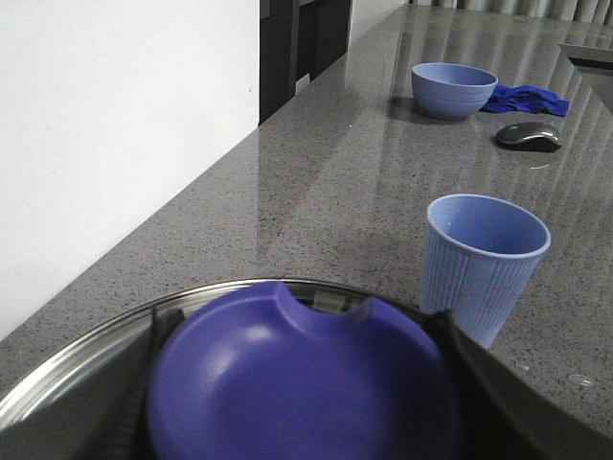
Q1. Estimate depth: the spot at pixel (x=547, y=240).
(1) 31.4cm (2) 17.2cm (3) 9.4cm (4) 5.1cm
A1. 1

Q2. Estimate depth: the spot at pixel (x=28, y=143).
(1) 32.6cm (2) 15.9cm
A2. 1

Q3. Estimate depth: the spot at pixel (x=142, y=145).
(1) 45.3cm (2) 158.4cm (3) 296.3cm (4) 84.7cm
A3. 1

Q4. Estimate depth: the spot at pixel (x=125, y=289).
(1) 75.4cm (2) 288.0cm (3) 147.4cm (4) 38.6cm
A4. 4

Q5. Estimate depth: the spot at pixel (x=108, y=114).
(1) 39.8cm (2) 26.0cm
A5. 1

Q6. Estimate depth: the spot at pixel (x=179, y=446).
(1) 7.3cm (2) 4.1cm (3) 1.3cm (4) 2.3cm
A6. 1

